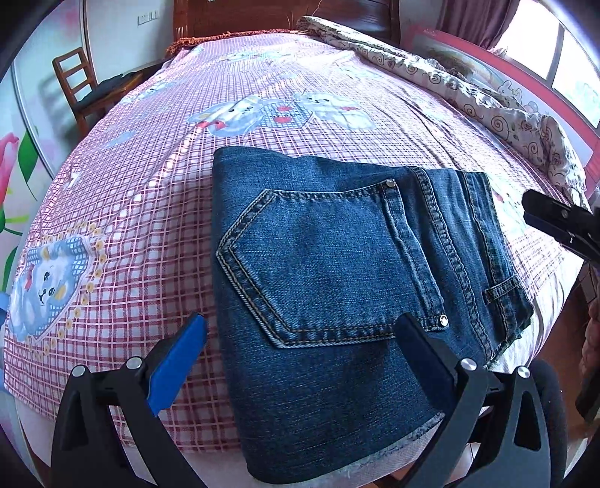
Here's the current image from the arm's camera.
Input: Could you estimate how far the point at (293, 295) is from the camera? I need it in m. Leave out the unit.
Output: 0.11
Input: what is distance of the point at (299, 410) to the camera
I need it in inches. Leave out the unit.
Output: 3
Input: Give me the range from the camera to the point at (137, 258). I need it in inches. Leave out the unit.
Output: 6
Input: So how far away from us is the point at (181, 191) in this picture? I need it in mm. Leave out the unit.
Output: 200
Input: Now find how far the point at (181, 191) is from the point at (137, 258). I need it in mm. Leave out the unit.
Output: 80
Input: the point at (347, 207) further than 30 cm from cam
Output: no
